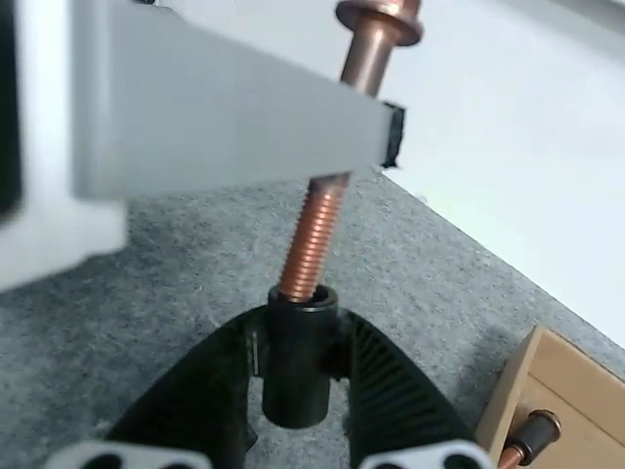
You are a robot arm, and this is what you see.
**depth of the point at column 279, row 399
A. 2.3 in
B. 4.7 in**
B

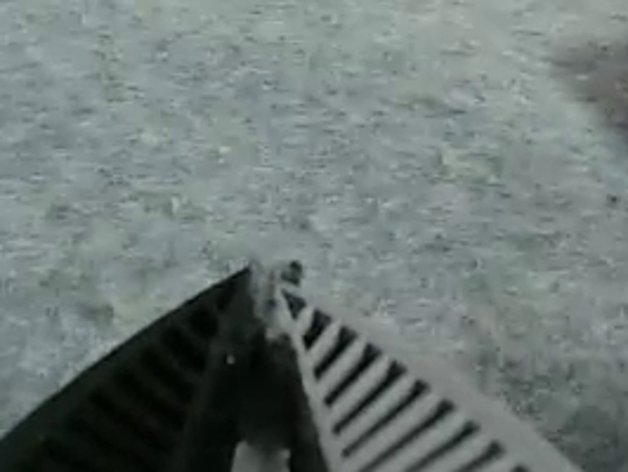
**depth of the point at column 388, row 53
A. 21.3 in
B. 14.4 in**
B

